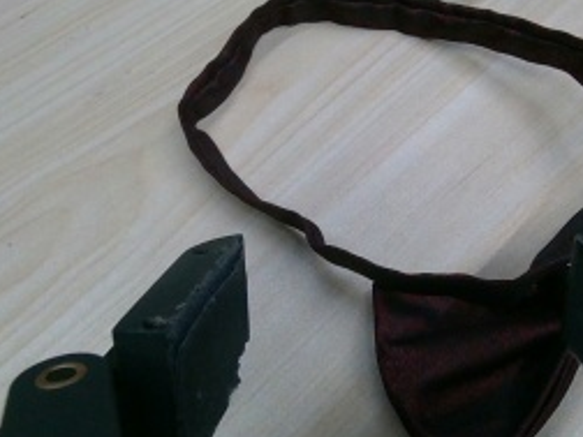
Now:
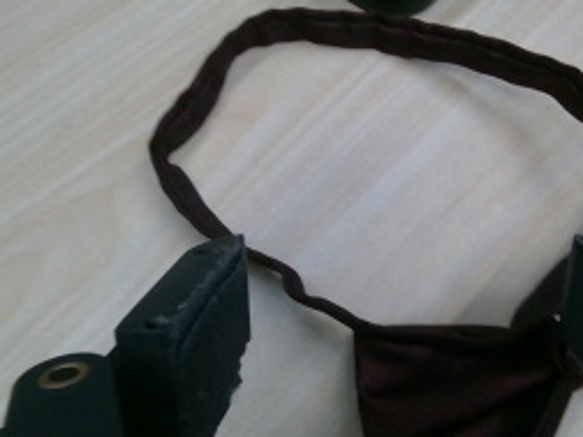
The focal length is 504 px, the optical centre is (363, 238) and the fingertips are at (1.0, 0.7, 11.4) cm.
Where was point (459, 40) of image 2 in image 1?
[477, 19]
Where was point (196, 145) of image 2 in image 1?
[222, 113]
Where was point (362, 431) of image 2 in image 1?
[380, 380]
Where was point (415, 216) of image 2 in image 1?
[433, 183]
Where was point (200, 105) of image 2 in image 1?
[227, 76]
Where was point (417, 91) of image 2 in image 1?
[436, 69]
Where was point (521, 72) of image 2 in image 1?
[538, 49]
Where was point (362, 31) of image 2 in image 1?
[384, 11]
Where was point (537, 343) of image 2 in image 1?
[554, 293]
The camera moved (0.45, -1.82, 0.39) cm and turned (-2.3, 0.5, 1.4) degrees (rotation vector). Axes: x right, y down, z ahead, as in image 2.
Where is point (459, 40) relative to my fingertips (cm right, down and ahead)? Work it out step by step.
Same point in image 1: (477, 19)
Lens distortion: small
With the camera's turn undone = (477, 19) rotated by (2.3, -0.5, -1.4) degrees = (469, -8)
Parallax in y = -8 − 40 = -48 px
Pixels from centre = -8 − 238 = -246 px
Depth = (focal length × move down − pixels from centre × move ahead) / parallax = (504 × (-1.82) − (-246) × 0.39) / (-48) = (-917.28 − (-95.94)) / (-48) = -821.34 / (-48) = 17.1 cm
Right of the camera = (x − centre x) × depth / focal length = (459 − 363) × 17.1 / 504 = 3.3 cm
Down from the camera = (y − centre y) × depth / focal length = (40 − 238) × 17.1 / 504 = -6.7 cm
Offset = (right, down, depth) − fingertips = (3.3, -6.7, 17.1) − (1.0, 0.7, 11.4) = (2.3, -7.4, 5.7) cm
Between the fingers? no
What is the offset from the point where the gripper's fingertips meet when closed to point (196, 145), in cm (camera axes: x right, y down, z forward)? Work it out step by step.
Same point in image 1: (222, 113)
Lens distortion: small
With the camera's turn undone = (222, 113) rotated by (2.3, -0.5, -1.4) degrees = (212, 95)
Parallax in y = 95 − 145 = -50 px
Pixels from centre = 95 − 238 = -143 px
Depth = (focal length × move down − pixels from centre × move ahead) / parallax = (504 × (-1.82) − (-143) × 0.39) / (-50) = (-917.28 − (-55.77)) / (-50) = -861.51 / (-50) = 17.2 cm
Right of the camera = (x − centre x) × depth / focal length = (196 − 363) × 17.2 / 504 = -5.7 cm
Down from the camera = (y − centre y) × depth / focal length = (145 − 238) × 17.2 / 504 = -3.2 cm
Offset = (right, down, depth) − fingertips = (-5.7, -3.2, 17.2) − (1.0, 0.7, 11.4) = (-6.7, -3.9, 5.8) cm
Between the fingers? no
